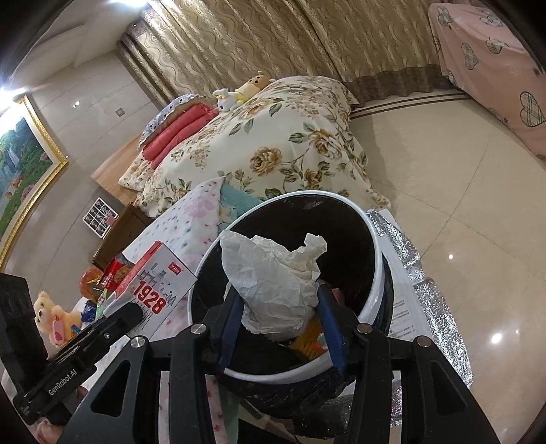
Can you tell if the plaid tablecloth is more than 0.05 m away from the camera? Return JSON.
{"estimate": null}
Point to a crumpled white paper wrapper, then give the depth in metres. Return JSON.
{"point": [276, 283], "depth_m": 0.10}
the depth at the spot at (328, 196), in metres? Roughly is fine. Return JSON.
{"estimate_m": 0.21}
